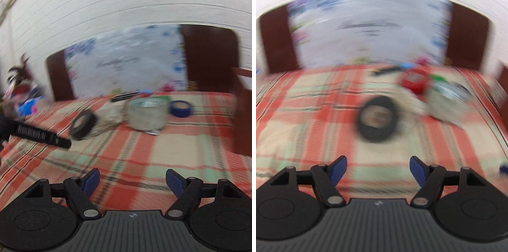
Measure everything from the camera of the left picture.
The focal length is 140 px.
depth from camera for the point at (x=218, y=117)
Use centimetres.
27.2cm

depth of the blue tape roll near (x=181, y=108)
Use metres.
0.305m

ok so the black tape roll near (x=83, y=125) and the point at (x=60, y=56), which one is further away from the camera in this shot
the point at (x=60, y=56)

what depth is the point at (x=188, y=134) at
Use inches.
9.6in

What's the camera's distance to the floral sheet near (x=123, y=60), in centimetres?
47.8cm

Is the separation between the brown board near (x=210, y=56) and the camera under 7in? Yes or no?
no

